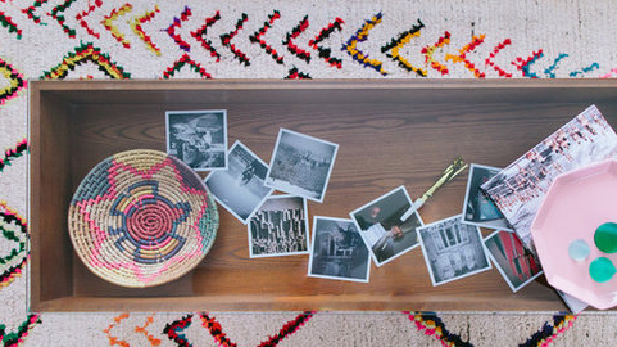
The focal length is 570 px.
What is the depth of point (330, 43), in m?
1.311
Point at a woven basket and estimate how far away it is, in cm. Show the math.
Pixel: (141, 219)
Opposite edges: (68, 222), (218, 215)
Size in pixels = sqrt((218 - 68)^2 + (222 - 215)^2) = 150 px
Real size ≈ 29.1 cm
Depth = focal length * real size / size in pixels = 570 * 29.1 / 150 = 110.6 cm
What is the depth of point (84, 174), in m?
1.110
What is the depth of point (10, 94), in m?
1.316
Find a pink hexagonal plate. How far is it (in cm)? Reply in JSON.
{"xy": [599, 208], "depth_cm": 98.9}
